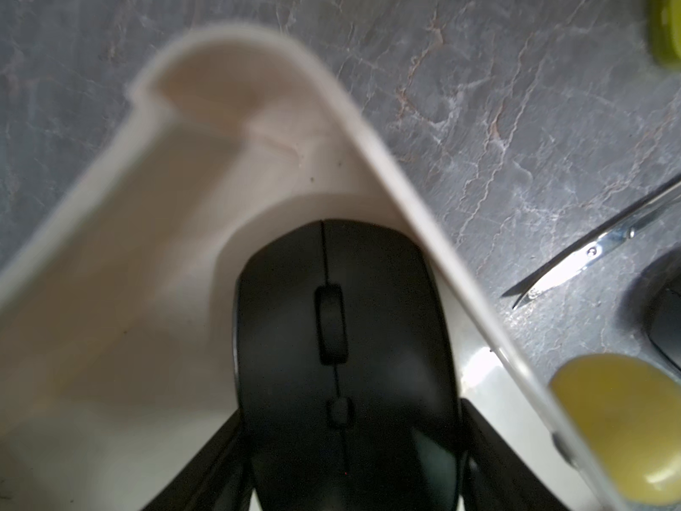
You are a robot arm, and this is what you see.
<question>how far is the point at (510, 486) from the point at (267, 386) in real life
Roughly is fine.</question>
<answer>around 6 cm</answer>
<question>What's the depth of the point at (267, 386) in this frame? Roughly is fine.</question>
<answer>around 8 cm</answer>
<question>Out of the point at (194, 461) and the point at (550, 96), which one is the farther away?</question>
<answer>the point at (550, 96)</answer>
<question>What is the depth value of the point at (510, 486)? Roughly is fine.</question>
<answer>around 6 cm</answer>
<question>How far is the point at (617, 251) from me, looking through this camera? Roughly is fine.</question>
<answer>around 14 cm</answer>
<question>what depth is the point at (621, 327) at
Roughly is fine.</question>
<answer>around 15 cm</answer>
